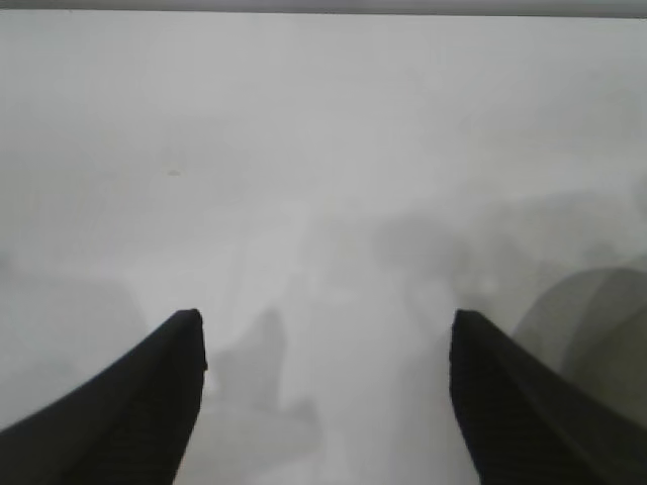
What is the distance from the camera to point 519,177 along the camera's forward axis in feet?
1.132

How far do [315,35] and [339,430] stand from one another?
0.225 metres

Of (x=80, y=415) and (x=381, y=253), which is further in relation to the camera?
(x=381, y=253)

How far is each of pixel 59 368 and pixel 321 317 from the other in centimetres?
12.1

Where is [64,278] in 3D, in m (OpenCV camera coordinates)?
(-0.118, 0.022, 0.233)

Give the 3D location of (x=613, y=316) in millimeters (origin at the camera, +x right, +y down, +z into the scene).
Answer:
(183, 57, 340)

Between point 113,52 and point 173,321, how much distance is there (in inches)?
8.19

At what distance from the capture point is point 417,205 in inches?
12.22

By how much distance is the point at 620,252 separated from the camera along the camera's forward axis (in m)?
0.358

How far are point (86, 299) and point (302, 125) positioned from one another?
144 mm

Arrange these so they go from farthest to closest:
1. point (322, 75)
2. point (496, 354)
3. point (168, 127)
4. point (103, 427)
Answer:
point (322, 75)
point (168, 127)
point (496, 354)
point (103, 427)

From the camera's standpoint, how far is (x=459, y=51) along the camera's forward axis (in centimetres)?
35.7

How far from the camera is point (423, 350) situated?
28.6 centimetres

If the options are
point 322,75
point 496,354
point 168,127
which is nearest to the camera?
point 496,354

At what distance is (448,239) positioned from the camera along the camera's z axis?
1.023ft

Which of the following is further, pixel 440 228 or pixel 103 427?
pixel 440 228

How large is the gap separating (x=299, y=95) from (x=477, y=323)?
8.62 inches

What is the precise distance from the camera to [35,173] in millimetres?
241

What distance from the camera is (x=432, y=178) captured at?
1.049 ft

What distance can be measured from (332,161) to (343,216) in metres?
0.033

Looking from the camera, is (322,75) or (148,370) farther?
(322,75)

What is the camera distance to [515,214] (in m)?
0.335

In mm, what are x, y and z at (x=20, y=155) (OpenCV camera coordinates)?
(-141, -34, 240)
